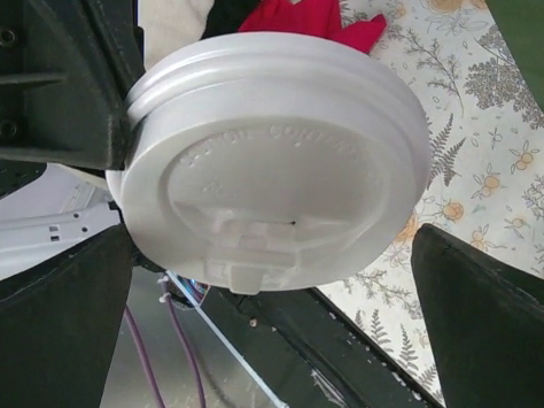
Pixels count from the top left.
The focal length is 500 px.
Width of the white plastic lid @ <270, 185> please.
The white plastic lid @ <270, 185> is roughly 7.2 cm across.

